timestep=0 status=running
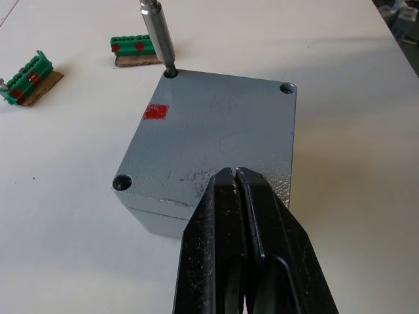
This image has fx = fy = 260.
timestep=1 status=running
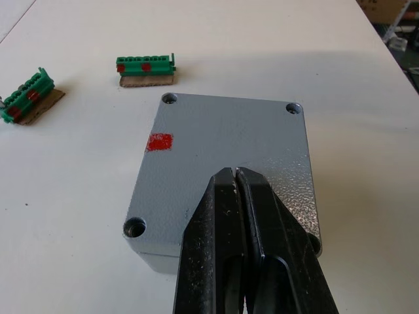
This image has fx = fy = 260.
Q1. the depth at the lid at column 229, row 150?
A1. 11.3 cm.

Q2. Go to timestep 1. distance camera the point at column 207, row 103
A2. 13.0 cm.

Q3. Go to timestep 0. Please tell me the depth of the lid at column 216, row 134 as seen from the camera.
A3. 11.4 cm.

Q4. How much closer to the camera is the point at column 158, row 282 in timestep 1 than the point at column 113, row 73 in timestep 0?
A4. 9.0 cm.

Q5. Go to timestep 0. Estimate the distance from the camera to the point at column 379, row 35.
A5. 23.7 cm.

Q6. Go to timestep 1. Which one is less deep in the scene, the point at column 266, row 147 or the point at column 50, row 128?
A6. The point at column 266, row 147.

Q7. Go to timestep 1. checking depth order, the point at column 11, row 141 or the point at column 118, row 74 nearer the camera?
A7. The point at column 11, row 141.

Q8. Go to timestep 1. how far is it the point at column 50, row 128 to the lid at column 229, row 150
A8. 14.8 cm.

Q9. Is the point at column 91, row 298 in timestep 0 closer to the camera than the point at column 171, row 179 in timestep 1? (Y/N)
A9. N.

